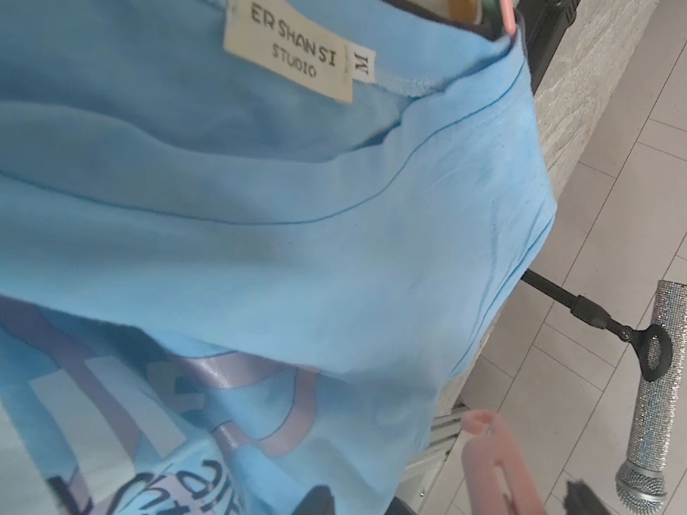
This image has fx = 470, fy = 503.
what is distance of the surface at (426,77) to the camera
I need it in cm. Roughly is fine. Approximately 15cm.
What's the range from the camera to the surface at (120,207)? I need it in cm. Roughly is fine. Approximately 11cm.
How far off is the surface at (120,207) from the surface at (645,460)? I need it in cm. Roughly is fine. Approximately 53cm.
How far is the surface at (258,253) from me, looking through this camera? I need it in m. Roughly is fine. Approximately 0.13m.
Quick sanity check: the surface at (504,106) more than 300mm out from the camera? No.
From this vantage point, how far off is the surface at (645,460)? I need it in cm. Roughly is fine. Approximately 44cm.
